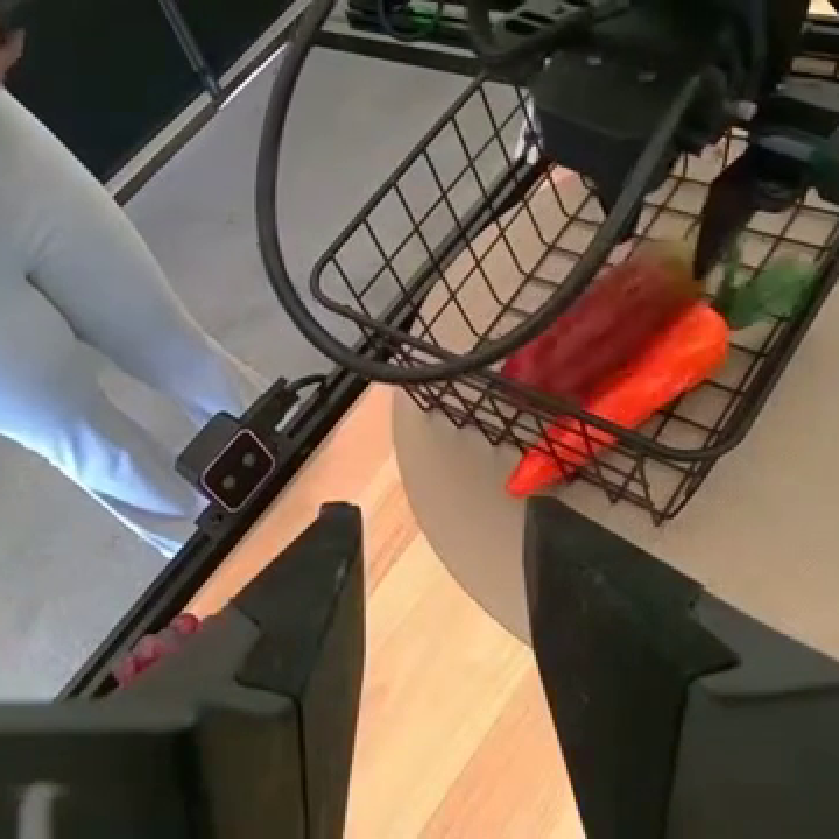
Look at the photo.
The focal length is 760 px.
the orange carrot seen at 684,357 ahead of fingertips along the gripper's pointing direction: 0.292 m
L/R of the orange carrot seen at 684,357 w.r.t. gripper: right
